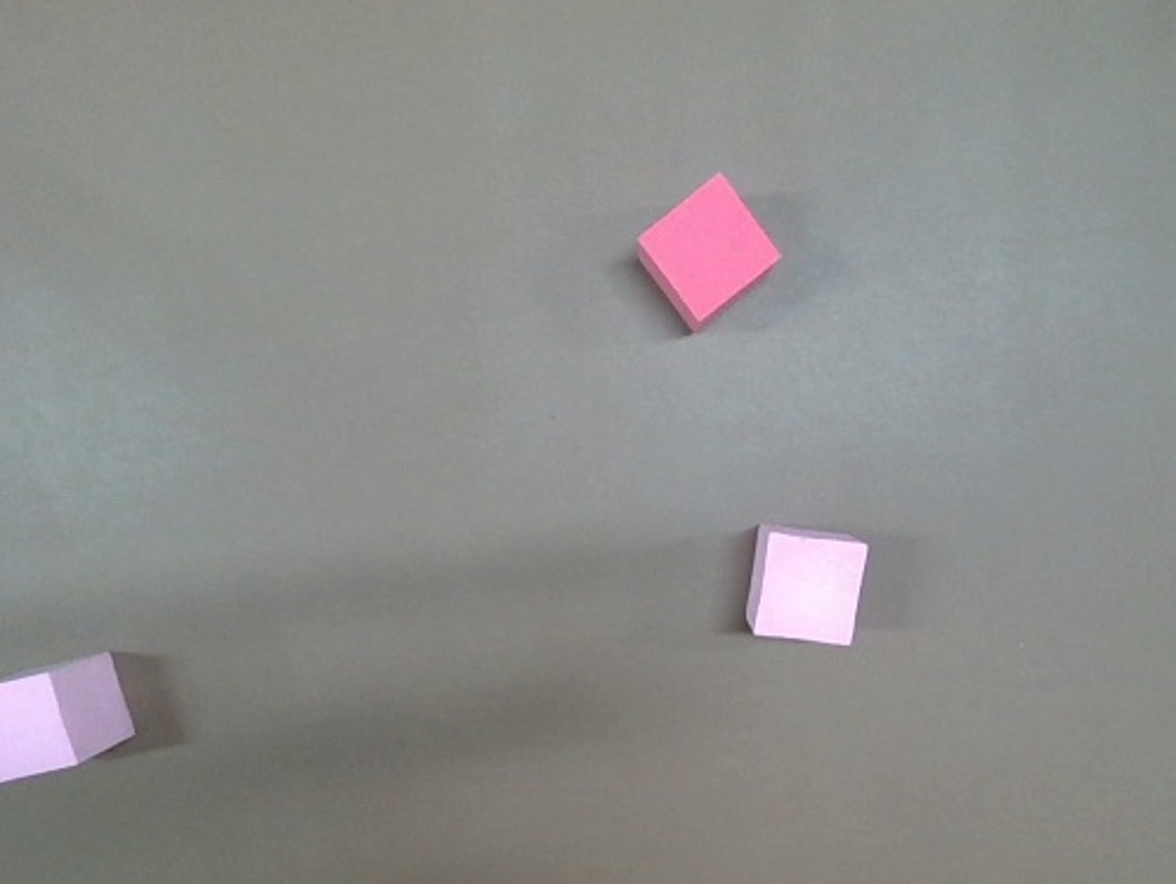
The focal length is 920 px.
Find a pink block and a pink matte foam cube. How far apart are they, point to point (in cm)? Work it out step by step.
Pink block: at (806, 580), depth ≈ 55.0 cm
Pink matte foam cube: at (704, 249), depth ≈ 50.8 cm
Gap in the image plane ≈ 19.5 cm
Depth gap = 55.0 - 50.8 = 4.2 cm
Distance = sqrt(gap in the image plane^2 + depth gap^2) = sqrt(19.5^2 + 4.2^2) = 19.9 cm
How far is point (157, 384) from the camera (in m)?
0.588
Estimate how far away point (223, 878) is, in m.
0.638
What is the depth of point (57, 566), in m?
0.607
